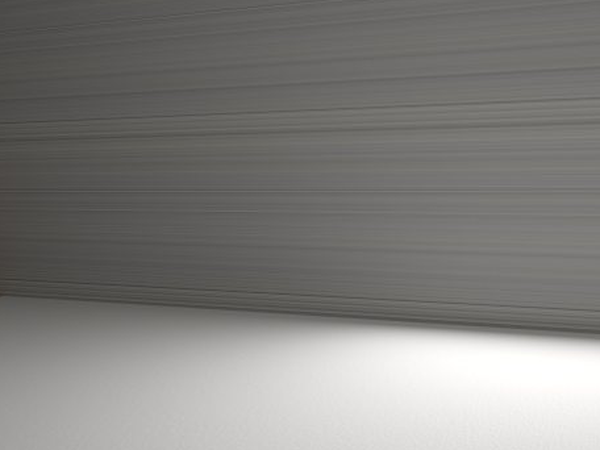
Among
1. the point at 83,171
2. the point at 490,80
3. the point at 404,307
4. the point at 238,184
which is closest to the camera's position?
the point at 490,80

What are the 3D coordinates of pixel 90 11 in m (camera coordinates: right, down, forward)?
(-1.09, -1.10, 5.92)

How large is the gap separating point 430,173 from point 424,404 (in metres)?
1.36

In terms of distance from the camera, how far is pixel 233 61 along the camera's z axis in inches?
218

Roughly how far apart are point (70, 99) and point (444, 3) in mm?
2166

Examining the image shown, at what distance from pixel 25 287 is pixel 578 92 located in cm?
326

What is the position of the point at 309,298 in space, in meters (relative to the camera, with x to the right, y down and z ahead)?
(0.05, 0.34, 5.51)

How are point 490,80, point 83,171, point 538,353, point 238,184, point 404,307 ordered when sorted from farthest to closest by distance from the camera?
1. point 83,171
2. point 238,184
3. point 404,307
4. point 490,80
5. point 538,353

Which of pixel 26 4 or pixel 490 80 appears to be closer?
pixel 490 80

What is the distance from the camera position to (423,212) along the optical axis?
516cm

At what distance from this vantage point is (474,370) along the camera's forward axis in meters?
4.42

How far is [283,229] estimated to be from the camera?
5530mm

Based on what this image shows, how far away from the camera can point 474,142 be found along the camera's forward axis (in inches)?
196

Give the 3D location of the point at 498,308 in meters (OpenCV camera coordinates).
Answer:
(0.84, 0.35, 5.05)

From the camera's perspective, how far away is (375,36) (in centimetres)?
513

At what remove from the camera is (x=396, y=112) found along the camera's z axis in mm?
5142

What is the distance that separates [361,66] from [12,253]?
7.89ft

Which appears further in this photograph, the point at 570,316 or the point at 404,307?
the point at 404,307

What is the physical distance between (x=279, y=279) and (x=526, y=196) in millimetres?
1304

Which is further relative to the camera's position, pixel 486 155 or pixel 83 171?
pixel 83 171

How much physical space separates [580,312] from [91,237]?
2.60 m

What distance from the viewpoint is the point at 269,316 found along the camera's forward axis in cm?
556

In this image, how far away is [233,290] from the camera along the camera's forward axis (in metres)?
5.72
